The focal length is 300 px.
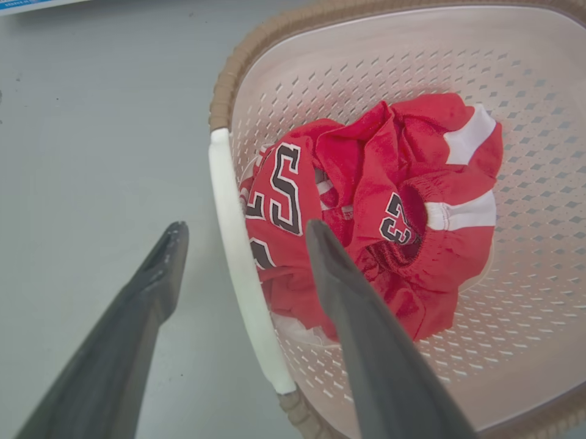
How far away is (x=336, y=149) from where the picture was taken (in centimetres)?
23.6

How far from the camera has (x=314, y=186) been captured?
0.226 meters

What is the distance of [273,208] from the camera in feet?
0.766

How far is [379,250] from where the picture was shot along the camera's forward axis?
0.807 feet

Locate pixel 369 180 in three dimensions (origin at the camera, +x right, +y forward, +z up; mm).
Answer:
(56, 231, 30)

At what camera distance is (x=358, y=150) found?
9.49 inches

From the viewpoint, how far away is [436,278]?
0.808 ft

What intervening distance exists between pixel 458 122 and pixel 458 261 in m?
0.108

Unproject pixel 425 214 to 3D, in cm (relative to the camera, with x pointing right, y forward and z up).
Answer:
(9.7, 23.6, 0.4)

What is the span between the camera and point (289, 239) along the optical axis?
9.45 inches

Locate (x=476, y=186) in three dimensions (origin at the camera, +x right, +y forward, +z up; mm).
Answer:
(136, 238, 25)

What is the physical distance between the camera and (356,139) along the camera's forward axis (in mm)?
242

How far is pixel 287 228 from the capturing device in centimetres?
23.8

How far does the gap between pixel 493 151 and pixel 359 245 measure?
0.135 metres

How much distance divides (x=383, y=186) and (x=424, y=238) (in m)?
0.049

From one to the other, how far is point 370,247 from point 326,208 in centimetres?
4.7

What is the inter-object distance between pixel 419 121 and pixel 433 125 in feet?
0.041

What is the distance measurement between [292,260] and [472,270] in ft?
0.462
